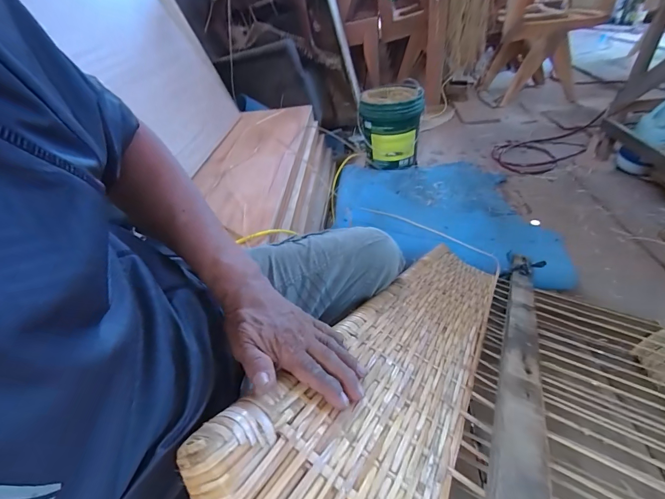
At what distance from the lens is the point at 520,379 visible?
40.4 centimetres

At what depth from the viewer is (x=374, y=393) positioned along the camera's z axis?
34.4 centimetres

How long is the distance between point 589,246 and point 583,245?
17 mm

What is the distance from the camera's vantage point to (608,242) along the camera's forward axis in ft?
3.623

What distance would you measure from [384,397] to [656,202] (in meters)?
1.540

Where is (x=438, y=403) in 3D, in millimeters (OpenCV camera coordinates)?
(117, 169, 366)

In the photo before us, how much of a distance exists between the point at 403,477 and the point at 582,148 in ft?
6.415

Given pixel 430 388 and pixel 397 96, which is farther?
pixel 397 96

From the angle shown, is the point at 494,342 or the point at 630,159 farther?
the point at 630,159

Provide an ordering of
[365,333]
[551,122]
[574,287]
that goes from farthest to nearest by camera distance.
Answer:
[551,122]
[574,287]
[365,333]

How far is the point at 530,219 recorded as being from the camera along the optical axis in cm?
127.4

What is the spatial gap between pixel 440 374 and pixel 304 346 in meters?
0.194

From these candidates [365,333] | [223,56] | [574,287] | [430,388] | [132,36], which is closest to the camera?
[430,388]

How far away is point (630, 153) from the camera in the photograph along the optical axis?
1377mm

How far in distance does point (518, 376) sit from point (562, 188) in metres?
1.323

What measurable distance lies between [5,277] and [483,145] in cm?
195.0

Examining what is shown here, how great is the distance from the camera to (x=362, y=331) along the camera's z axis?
430 millimetres

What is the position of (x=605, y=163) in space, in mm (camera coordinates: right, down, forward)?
(1234, -389, 1506)

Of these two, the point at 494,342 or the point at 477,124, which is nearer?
the point at 494,342

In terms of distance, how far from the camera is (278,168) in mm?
1091

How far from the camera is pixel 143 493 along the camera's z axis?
0.773 ft

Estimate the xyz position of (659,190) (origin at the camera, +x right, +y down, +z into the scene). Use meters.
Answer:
(1.307, -0.236, 1.332)

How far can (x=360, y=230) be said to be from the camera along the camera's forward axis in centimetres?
55.0
